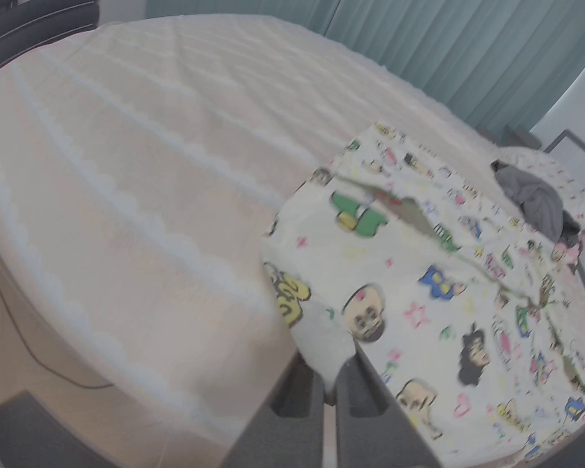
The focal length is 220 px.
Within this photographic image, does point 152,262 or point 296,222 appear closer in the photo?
point 152,262

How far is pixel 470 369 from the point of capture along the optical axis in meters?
0.13

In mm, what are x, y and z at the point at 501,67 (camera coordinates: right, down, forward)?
(1313, -1079, 766)

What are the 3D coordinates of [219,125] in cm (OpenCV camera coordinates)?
(-8.3, -11.7, 22.0)

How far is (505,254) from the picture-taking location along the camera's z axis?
259 millimetres

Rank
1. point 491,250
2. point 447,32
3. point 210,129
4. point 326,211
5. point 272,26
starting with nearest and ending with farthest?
point 326,211 → point 210,129 → point 491,250 → point 272,26 → point 447,32

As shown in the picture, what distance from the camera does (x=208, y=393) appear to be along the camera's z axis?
10.3 cm

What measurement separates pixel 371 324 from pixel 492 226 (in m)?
0.34

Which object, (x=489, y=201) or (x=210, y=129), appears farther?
(x=489, y=201)

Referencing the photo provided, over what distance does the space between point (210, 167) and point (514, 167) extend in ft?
2.90

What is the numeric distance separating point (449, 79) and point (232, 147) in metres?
1.62

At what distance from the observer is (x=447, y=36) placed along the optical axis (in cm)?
80.2

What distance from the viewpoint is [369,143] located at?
0.963ft

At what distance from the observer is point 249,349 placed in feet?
0.39

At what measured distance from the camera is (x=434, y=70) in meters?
0.99

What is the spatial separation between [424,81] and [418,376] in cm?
164.9

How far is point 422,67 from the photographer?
3.319ft

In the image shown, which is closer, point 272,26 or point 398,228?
point 398,228

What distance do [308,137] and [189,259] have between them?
202 millimetres

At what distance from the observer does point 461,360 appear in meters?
0.14

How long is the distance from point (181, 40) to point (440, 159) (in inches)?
23.94

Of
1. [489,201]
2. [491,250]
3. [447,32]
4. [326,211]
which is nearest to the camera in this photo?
[326,211]

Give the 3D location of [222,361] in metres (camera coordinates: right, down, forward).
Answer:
(-0.040, 0.071, 0.112)
